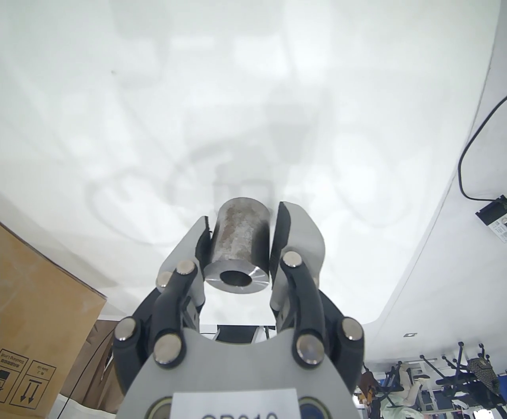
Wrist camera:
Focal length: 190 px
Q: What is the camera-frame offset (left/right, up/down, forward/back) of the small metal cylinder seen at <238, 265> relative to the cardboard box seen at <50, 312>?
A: right by 220 mm, up by 88 mm, back by 105 mm
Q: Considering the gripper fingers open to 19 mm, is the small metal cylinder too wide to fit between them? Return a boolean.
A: true
